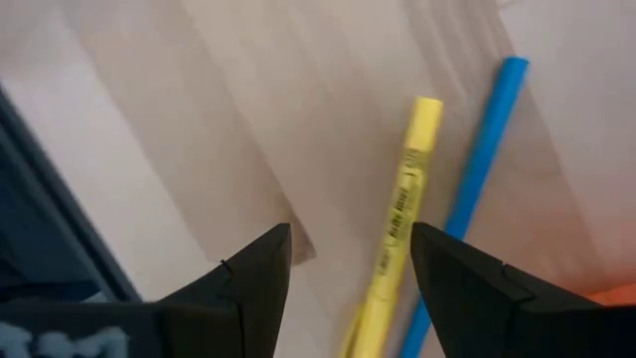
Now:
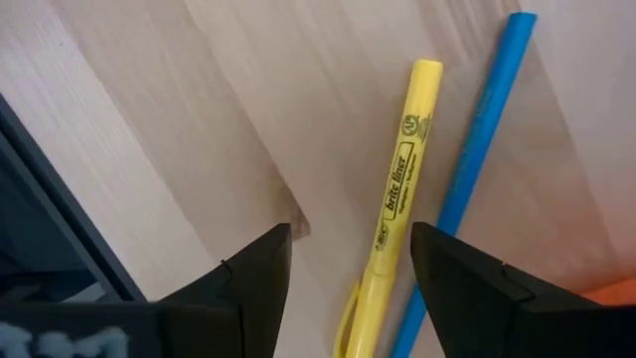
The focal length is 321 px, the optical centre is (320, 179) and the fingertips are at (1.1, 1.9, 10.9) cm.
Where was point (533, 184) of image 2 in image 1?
[528, 212]
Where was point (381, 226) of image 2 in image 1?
[383, 252]
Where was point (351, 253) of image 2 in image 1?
[354, 278]
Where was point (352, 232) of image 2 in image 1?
[356, 259]
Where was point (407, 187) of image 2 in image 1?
[410, 216]
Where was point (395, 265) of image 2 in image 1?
[396, 289]
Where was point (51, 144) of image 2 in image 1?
[62, 159]
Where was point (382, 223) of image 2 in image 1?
[384, 249]
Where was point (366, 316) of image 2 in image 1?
[368, 339]
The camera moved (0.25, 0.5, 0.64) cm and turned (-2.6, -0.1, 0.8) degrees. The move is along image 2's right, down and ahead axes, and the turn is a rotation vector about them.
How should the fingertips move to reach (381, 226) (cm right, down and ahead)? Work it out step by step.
Match in image 1: (383, 252)
Lens distortion: small
Without the rotation = (383, 252) rotated by (2.6, 0.1, -0.8) degrees = (384, 236)
Parallax in y = 236 - 226 = 10 px
Pixels from centre = 236 - 179 = 57 px
Depth = (focal length * move down - pixels from centre * move ahead) / parallax = (321 * 0.5 - 57 * 0.64) / 10 = (160.5 - 36.48) / 10 = 124.02 / 10 = 12.4 cm
Right of the camera = (x - centre x) * depth / focal length = (381 - 320) * 12.4 / 321 = 2.4 cm
Down from the camera = (y - centre y) * depth / focal length = (226 - 179) * 12.4 / 321 = 1.8 cm
From the fingertips = (right, down, depth) - fingertips = (2.4, 1.8, 12.4) - (1.1, 1.9, 10.9) = (1.3, -0.1, 1.5) cm
If I closed now, would that point be between the fingertips? maybe
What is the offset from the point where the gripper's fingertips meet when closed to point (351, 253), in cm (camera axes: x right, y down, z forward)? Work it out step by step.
Match in image 1: (354, 278)
Lens distortion: small
Without the rotation = (354, 278) rotated by (2.6, 0.1, -0.8) degrees = (355, 262)
Parallax in y = 262 - 253 = 9 px, too small to triangulate
Estimated depth: about 12.7 cm
Right of the camera = (x - centre x) * depth / focal length = (351 - 320) * 12.7 / 321 = 1.2 cm
Down from the camera = (y - centre y) * depth / focal length = (253 - 179) * 12.7 / 321 = 2.9 cm
From the fingertips = (right, down, depth) - fingertips = (1.2, 2.9, 12.7) - (1.1, 1.9, 10.9) = (0.1, 1.0, 1.8) cm
If I closed now, would that point be between the fingertips? maybe
